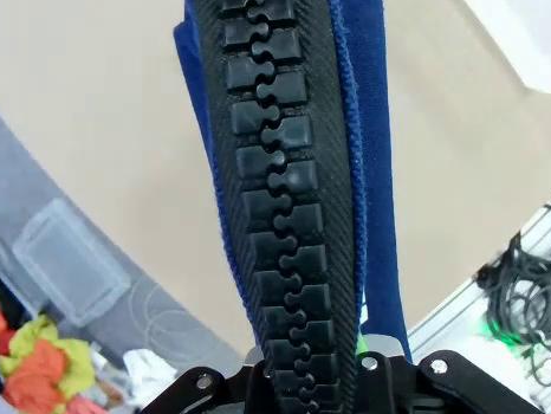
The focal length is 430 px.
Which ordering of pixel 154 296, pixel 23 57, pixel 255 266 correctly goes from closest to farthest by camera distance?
pixel 255 266, pixel 23 57, pixel 154 296

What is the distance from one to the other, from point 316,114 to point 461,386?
0.08m

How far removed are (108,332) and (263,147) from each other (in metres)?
1.57

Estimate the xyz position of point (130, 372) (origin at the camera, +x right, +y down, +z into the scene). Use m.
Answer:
(-0.529, 0.599, 1.424)

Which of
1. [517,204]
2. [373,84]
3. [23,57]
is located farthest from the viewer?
[517,204]

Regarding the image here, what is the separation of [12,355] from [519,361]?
4.878ft

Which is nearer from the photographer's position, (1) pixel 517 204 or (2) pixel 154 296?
(1) pixel 517 204

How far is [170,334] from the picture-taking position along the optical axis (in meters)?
1.44

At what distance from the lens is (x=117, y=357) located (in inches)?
57.96

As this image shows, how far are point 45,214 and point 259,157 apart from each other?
1.47 meters

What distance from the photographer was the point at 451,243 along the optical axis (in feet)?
1.41

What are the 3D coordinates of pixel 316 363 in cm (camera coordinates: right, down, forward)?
(0.8, 3.3, 8.6)

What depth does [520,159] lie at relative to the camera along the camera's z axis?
40.8cm

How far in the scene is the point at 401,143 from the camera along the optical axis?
402 millimetres

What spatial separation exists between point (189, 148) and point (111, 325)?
1.25 m

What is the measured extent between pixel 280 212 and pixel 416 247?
38.5 centimetres

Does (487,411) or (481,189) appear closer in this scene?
(487,411)

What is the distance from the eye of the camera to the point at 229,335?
1.489 ft

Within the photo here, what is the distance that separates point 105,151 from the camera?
396 mm

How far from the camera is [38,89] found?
0.38 meters

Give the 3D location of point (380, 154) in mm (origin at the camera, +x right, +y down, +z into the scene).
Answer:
(38, -19, 151)

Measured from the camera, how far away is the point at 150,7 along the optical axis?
14.17 inches

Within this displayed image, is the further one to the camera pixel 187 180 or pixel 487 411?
pixel 187 180
